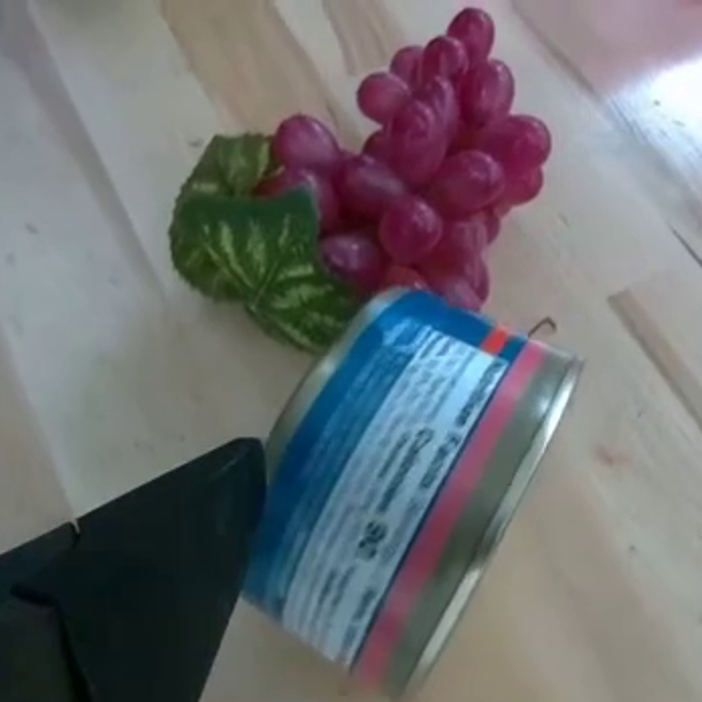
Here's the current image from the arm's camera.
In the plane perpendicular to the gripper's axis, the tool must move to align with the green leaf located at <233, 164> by 0.068 m left and 0.042 m up.
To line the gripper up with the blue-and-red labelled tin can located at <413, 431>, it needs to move 0.016 m left.
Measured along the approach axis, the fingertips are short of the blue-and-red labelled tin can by 0.006 m.
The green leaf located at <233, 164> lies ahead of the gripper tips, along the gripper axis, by 0.091 m.
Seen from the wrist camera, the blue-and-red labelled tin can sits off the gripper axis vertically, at 0.004 m up.
